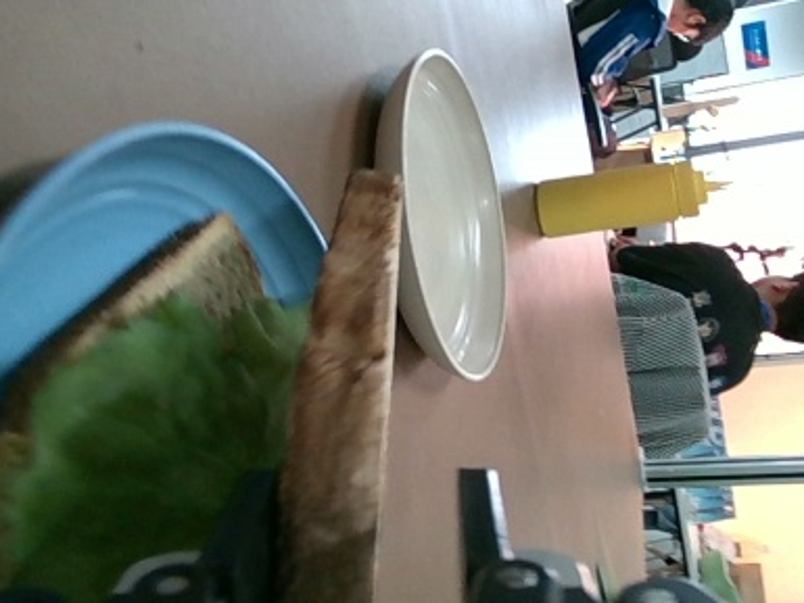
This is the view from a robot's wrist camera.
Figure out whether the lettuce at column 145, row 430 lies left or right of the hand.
left
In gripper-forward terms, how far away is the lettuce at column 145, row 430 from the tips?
~0.021 m
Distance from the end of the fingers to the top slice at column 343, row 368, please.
~0.036 m
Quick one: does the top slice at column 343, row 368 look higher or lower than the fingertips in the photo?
higher
